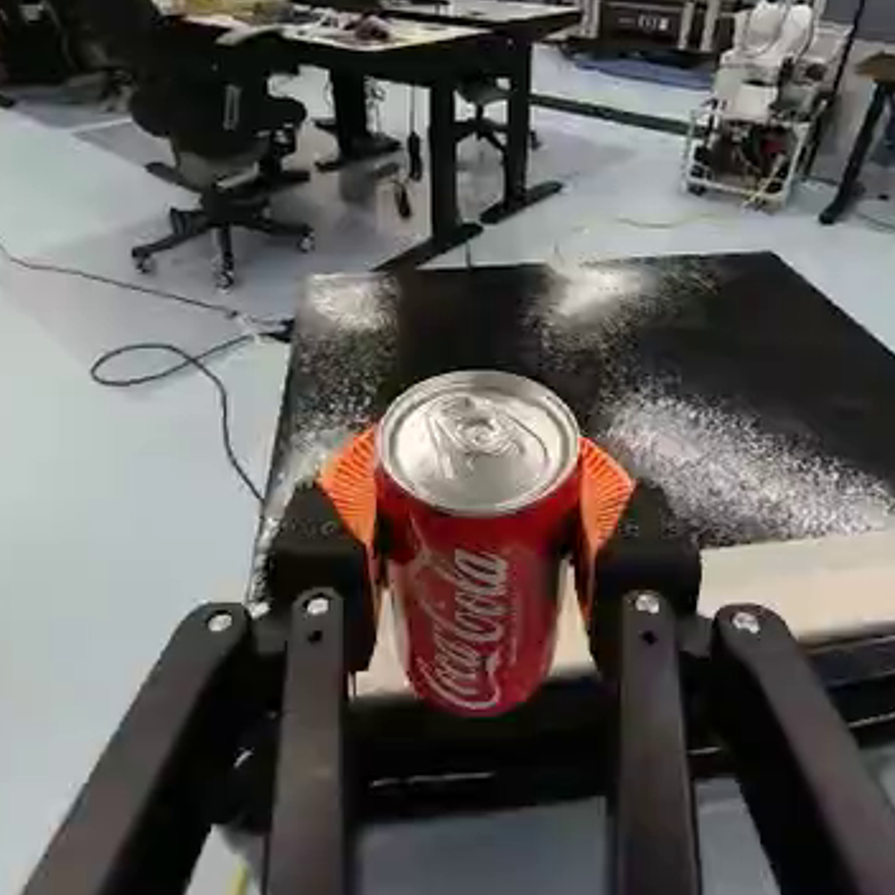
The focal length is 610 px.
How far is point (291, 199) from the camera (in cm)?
279.4
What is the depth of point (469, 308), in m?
0.544
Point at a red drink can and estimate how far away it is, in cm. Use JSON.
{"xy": [474, 443], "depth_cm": 16.8}
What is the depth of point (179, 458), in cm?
143.9
